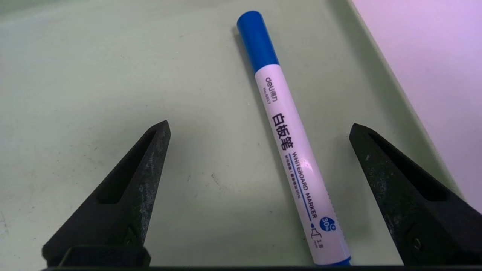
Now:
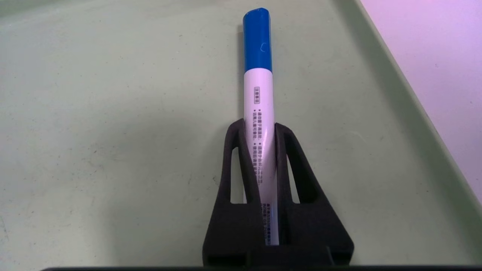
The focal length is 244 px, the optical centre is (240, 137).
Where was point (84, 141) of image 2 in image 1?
[85, 138]
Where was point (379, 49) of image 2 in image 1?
[373, 53]
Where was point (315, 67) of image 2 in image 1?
[312, 69]
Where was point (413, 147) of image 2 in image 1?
[404, 147]
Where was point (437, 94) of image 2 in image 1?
[427, 96]
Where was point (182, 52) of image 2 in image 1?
[182, 52]
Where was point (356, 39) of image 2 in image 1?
[351, 42]
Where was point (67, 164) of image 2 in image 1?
[67, 161]
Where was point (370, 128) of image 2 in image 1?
hidden
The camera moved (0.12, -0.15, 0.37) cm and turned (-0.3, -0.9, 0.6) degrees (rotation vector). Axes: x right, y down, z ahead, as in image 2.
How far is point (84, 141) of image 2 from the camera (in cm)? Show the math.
Same point in image 1: (85, 138)
Lens distortion: small
With the camera's turn undone = (85, 138) rotated by (0.3, 0.9, -0.6) degrees = (90, 138)
Parallax in x = 90 − 84 = 6 px, too small to triangulate
Depth ≈ 13.8 cm
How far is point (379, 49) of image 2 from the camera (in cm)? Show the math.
Same point in image 1: (373, 53)
Lens distortion: small
With the camera's turn undone = (373, 53) rotated by (0.3, 0.9, -0.6) degrees = (377, 49)
Parallax in x = 377 − 379 = -2 px, too small to triangulate
Depth ≈ 14.0 cm
